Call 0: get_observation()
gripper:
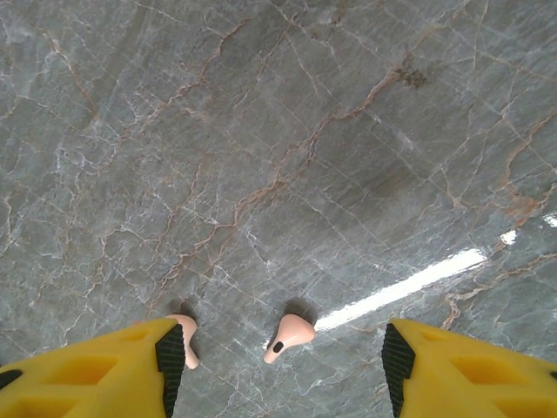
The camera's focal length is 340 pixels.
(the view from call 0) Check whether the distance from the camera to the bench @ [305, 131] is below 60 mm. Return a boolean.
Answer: false
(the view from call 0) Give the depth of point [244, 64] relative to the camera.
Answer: 136 mm
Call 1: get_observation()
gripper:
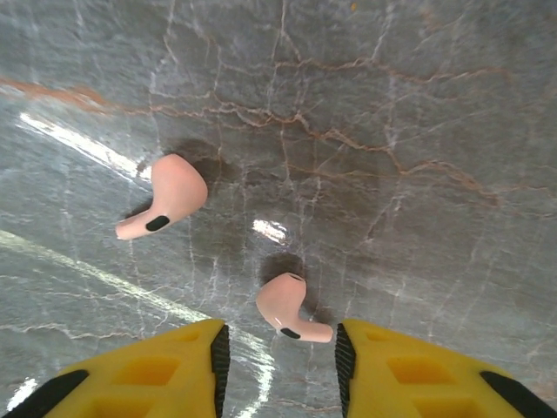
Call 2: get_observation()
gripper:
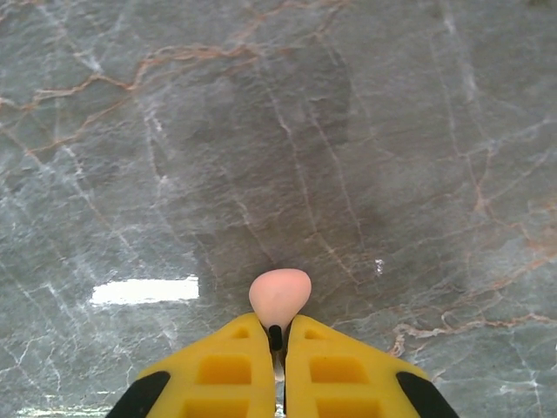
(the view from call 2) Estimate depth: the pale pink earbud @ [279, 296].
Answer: 90 mm
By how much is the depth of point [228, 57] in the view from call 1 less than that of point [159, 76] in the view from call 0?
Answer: 62 mm
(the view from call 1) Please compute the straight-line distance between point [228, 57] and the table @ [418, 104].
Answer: 49 mm
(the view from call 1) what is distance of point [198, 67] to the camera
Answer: 83 mm
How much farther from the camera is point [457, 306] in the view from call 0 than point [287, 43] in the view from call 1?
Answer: 63 mm
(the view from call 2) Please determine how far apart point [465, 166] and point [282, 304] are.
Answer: 59 mm
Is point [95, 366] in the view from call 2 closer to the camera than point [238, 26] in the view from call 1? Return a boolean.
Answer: false
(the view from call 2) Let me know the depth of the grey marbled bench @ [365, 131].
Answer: 84 mm
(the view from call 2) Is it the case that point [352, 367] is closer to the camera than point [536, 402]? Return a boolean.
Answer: true
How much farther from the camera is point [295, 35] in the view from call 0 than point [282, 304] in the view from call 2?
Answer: 39 mm
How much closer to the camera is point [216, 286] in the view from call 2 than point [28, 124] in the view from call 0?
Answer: 68 mm
